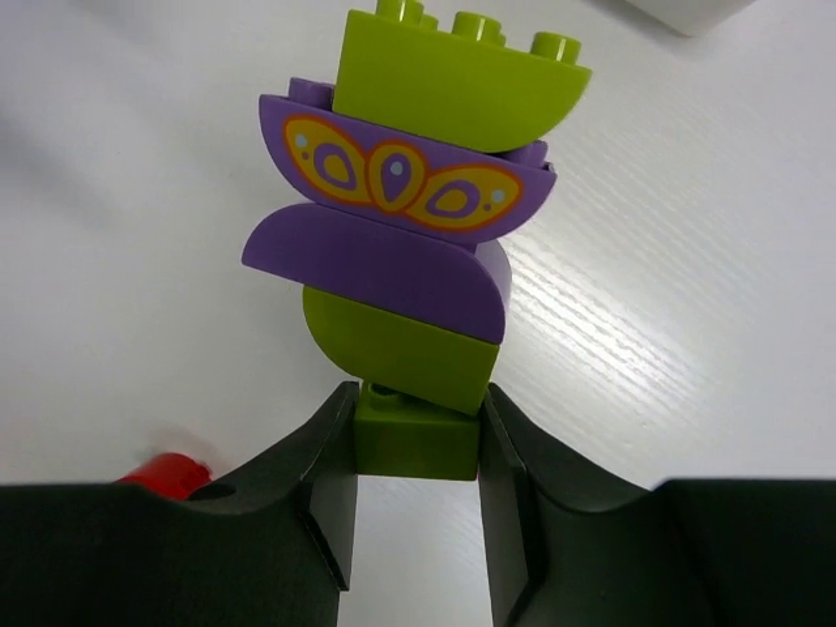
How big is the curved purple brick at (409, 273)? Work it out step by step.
Actual size ≈ 5.8 cm
Endpoints: (258, 226), (503, 303)
Apparent size = √((503 - 258)² + (303 - 226)²) = 257 px
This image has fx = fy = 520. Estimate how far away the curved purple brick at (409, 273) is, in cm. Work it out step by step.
Depth = focal length × actual size / apparent size = 520 × 5.8 / 257 = 11.7 cm
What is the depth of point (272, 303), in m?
0.256
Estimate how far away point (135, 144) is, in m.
0.253
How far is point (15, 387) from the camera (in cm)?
26.9
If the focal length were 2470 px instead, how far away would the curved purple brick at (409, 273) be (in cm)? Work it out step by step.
Depth = focal length × actual size / apparent size = 2470 × 5.8 / 257 = 55.7 cm
